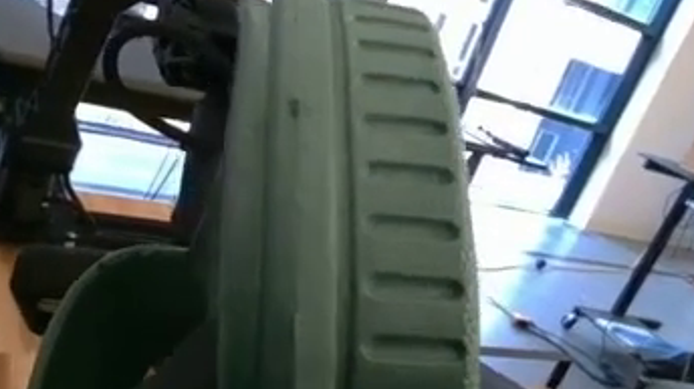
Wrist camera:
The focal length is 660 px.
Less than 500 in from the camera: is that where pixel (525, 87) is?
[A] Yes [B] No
[A]
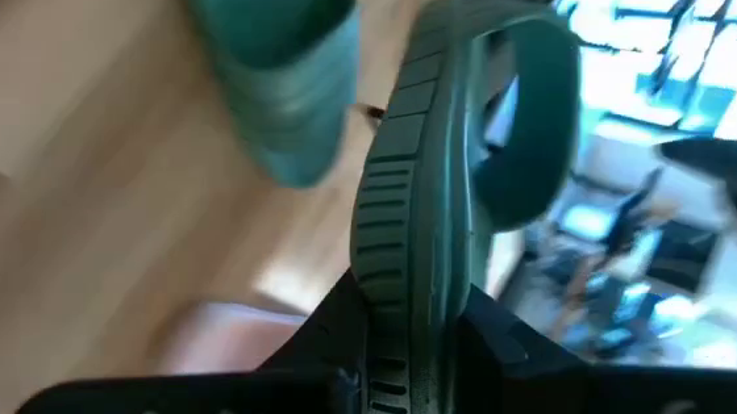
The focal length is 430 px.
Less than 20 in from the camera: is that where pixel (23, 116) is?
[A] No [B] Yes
[B]
